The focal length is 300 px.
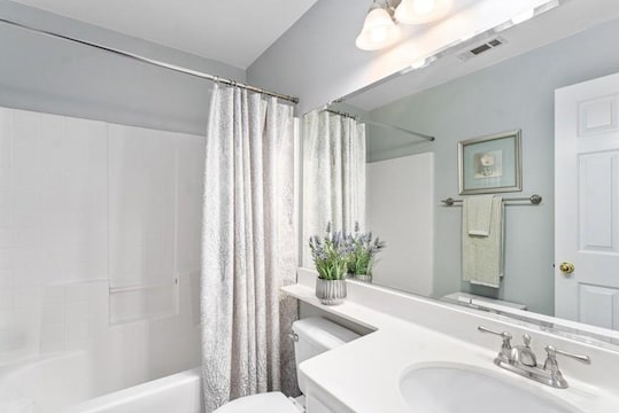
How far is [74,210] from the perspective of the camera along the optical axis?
5.77 ft

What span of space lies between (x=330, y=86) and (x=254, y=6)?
65cm

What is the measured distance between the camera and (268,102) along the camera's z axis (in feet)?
5.49

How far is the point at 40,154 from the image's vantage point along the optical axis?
5.54ft

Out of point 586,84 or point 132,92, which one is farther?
point 132,92

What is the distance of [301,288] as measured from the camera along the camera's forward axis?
1.59 meters

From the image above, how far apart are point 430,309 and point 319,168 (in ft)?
2.81

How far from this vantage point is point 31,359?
1.61 m

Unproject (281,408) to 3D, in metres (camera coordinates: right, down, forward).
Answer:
(-0.12, 0.85, 1.23)

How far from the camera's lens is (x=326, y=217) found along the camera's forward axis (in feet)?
4.96

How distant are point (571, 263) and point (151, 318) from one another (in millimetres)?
2175

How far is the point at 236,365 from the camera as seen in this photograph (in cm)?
152

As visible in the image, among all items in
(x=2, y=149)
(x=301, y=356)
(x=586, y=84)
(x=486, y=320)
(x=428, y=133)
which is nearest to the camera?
(x=586, y=84)

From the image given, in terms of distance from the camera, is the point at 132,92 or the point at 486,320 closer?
the point at 486,320

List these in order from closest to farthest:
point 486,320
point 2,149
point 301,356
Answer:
1. point 486,320
2. point 301,356
3. point 2,149

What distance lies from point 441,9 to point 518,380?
111 cm

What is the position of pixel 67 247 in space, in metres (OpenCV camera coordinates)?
(-1.42, 0.24, 1.73)

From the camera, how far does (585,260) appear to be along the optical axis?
29.3 inches

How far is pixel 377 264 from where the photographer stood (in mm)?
1278

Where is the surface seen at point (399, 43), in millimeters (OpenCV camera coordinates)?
(355, -649, 1192)

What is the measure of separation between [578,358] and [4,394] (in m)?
2.33

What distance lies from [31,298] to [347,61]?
2112 mm

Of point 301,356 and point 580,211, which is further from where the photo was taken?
point 301,356
